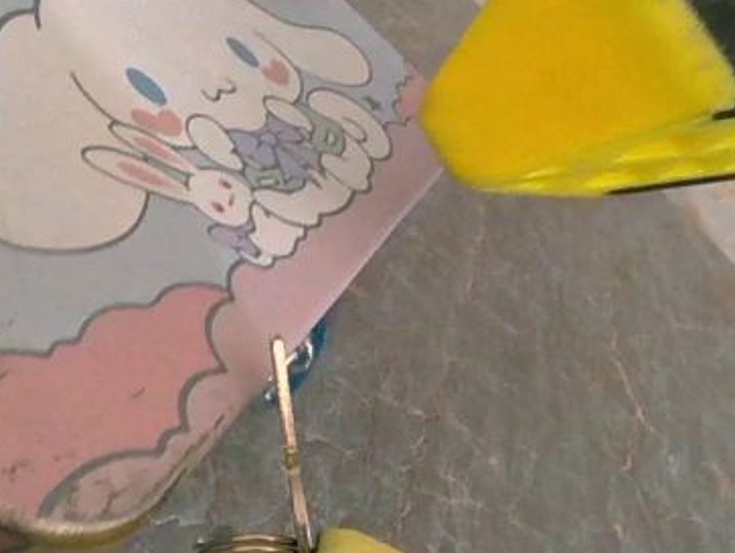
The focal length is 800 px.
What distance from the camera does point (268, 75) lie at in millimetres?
156

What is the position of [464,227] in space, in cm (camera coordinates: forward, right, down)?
(36.1, 4.3, -2.2)

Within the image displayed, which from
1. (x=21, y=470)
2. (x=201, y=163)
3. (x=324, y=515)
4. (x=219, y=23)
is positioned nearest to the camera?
(x=21, y=470)

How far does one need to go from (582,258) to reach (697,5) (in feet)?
1.136

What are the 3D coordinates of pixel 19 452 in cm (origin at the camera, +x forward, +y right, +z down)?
(7.2, -3.3, 1.7)

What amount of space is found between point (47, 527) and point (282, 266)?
57 mm

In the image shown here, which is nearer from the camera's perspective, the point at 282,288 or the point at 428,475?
the point at 282,288

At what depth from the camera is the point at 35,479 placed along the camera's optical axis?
7.2 centimetres

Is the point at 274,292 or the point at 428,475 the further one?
the point at 428,475

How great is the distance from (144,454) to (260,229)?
4.8cm

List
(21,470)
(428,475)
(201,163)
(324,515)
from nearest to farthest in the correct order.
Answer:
(21,470), (201,163), (324,515), (428,475)

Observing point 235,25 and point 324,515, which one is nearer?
point 235,25

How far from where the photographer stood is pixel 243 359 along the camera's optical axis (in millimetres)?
100

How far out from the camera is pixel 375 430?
0.231 metres

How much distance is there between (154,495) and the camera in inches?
3.15

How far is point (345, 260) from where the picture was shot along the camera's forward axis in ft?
0.431

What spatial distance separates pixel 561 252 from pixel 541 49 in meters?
0.325

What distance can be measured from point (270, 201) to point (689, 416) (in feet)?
1.055

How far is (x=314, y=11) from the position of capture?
19.4 centimetres

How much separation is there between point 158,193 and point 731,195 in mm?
644

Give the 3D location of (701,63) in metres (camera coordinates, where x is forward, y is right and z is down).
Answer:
(0.095, 0.038, -0.024)

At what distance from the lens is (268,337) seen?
0.106 metres

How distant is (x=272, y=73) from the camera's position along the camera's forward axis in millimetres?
158
